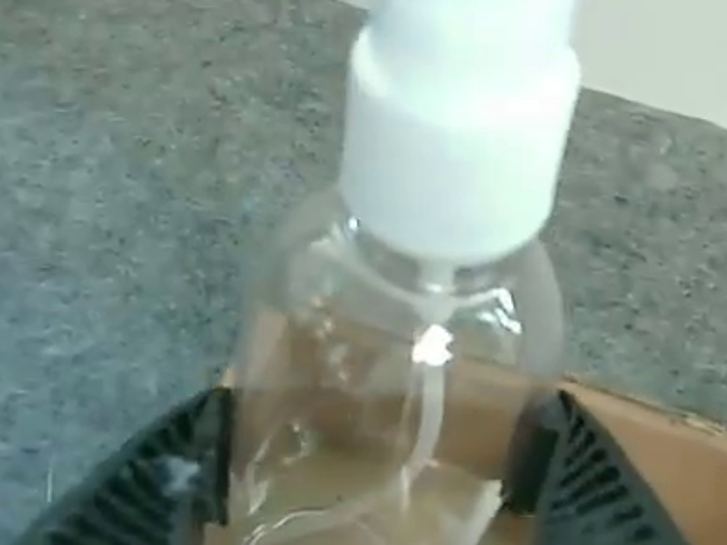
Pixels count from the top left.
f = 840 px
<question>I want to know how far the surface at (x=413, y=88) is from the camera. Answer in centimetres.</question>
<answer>That's 7.8 cm.</answer>
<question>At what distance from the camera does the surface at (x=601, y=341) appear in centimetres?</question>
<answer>22.0 cm from the camera.</answer>
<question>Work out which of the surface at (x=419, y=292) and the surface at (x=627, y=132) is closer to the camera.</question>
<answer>It's the surface at (x=419, y=292).</answer>
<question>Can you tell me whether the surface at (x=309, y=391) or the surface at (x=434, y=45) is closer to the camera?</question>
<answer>The surface at (x=434, y=45) sits closer.</answer>
